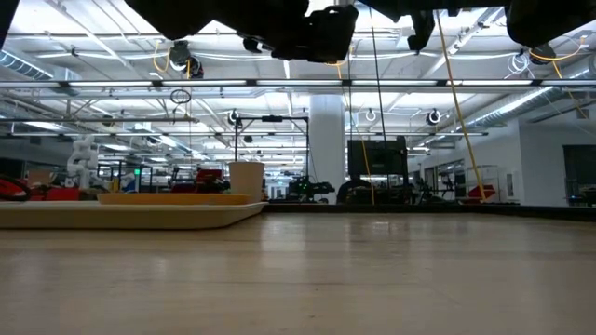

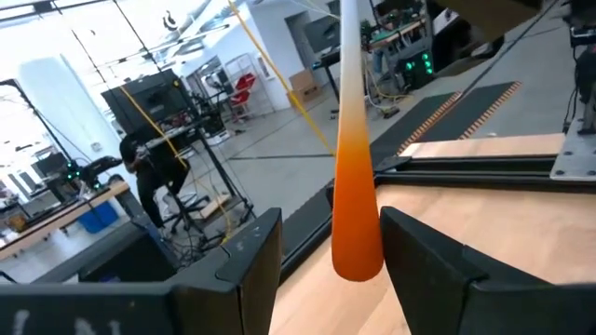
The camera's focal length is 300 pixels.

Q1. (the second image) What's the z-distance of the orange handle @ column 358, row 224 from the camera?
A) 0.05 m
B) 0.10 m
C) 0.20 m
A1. B

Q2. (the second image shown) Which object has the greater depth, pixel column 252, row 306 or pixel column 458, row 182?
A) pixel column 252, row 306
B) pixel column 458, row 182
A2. B

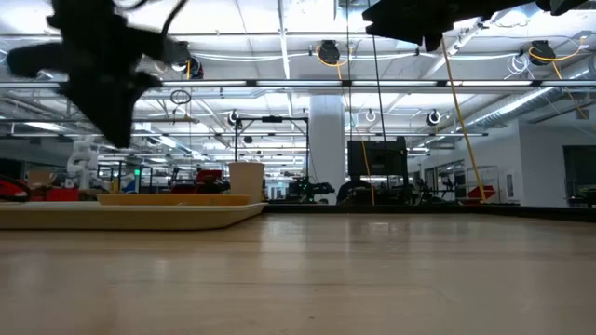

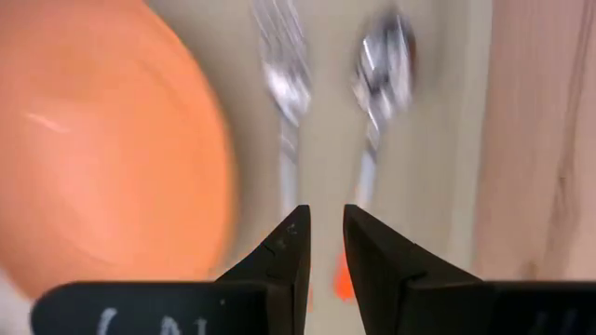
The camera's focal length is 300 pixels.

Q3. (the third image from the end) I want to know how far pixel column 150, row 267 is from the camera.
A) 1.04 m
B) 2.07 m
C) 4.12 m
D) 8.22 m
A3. B

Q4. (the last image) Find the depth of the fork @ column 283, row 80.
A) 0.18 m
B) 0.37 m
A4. A

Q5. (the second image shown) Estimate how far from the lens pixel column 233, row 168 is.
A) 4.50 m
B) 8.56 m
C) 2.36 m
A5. A

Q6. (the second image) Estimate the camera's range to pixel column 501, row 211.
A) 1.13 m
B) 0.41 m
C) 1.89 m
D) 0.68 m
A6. B

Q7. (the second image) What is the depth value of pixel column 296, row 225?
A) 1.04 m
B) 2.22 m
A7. B

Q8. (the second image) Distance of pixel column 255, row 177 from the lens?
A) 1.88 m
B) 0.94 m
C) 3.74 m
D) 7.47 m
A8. C

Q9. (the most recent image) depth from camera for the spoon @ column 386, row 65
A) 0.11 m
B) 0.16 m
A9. B

